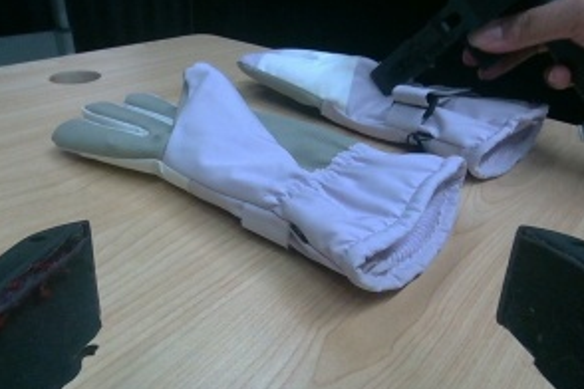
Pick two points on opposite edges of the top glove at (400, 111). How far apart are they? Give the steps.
Actual size ~ 24.4 cm
Endpoints: (241, 69), (529, 146)
Size in pixels = sqrt((529 - 241)**2 + (146 - 69)**2) = 298 px
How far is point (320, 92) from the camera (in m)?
0.359
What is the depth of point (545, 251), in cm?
8.1
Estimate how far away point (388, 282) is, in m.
0.184
